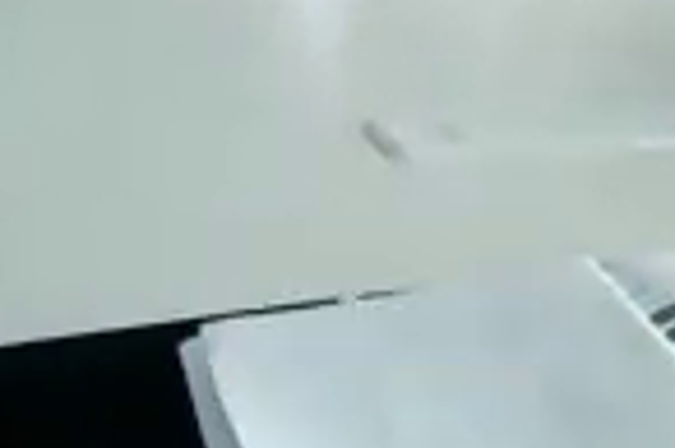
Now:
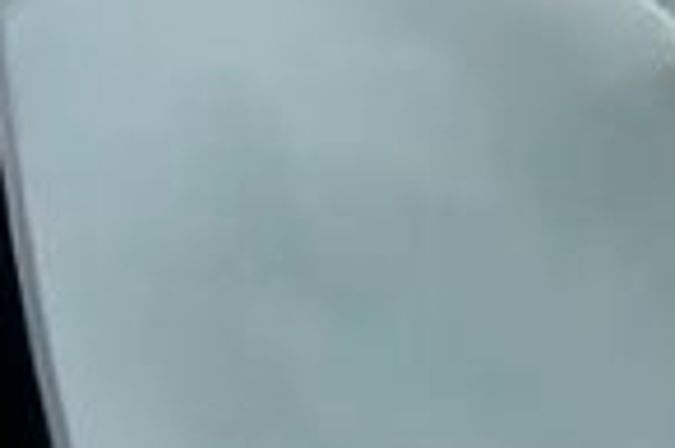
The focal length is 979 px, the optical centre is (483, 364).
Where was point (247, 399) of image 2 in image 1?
out of view
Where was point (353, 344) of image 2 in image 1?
out of view
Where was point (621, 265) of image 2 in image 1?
out of view
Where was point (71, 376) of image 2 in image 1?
out of view
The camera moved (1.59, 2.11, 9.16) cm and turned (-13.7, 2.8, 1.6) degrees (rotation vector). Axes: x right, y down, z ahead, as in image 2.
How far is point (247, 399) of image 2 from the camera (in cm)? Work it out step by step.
Match in image 1: out of view, so can't triangulate
Depth ≈ 16.7 cm
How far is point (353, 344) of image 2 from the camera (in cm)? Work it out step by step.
Match in image 1: out of view, so can't triangulate
Depth ≈ 17.7 cm
